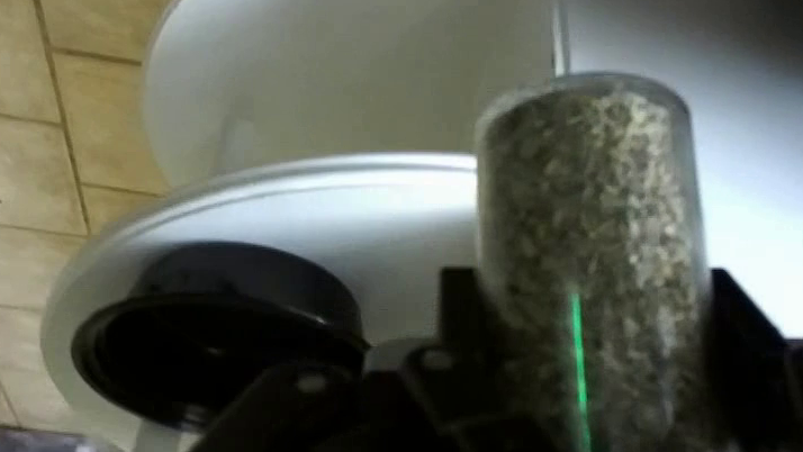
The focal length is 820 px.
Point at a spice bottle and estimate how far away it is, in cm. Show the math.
Pixel: (594, 197)
Edges: (483, 287), (708, 268)
Size in pixels = sqrt((708 - 483)^2 + (287 - 268)^2) = 226 px
Actual size ≈ 4.1 cm
Depth = focal length * actual size / size in pixels = 820 * 4.1 / 226 = 14.9 cm
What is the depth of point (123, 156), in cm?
135.7
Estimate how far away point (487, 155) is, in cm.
16.7
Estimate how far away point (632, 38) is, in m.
0.51
